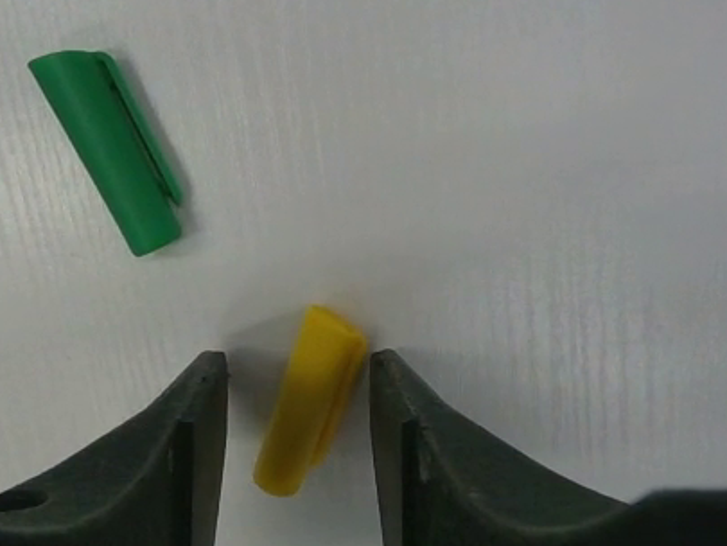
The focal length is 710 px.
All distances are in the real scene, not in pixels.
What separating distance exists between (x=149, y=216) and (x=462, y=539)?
0.09 meters

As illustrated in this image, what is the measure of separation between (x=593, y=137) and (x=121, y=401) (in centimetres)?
11.3

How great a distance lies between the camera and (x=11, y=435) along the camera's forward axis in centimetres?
15.3

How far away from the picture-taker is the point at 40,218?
0.14m

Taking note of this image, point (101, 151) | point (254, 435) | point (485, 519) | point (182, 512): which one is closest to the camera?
point (485, 519)

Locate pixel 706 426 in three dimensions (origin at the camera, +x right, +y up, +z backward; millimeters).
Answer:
(73, -33, -156)

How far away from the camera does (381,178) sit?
142 millimetres

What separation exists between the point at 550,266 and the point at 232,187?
2.62 inches

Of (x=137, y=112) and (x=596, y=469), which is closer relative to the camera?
(x=137, y=112)

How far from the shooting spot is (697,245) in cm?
14.7

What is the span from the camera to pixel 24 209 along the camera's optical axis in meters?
0.14

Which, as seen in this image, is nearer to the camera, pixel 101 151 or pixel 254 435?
pixel 101 151

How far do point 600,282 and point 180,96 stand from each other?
0.09 m

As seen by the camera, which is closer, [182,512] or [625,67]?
[182,512]

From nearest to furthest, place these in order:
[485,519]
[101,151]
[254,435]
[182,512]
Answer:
[485,519]
[182,512]
[101,151]
[254,435]

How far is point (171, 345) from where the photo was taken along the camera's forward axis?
5.88 inches

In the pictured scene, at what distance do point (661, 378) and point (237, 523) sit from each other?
0.10 meters

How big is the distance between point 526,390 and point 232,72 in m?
0.09

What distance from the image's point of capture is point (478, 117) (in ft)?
0.46

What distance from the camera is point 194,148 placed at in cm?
14.0

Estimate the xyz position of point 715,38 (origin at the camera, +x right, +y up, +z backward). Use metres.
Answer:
(0.066, 0.044, -0.138)

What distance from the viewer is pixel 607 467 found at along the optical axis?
158mm

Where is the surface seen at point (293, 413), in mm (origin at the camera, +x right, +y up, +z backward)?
(-15, -29, -146)
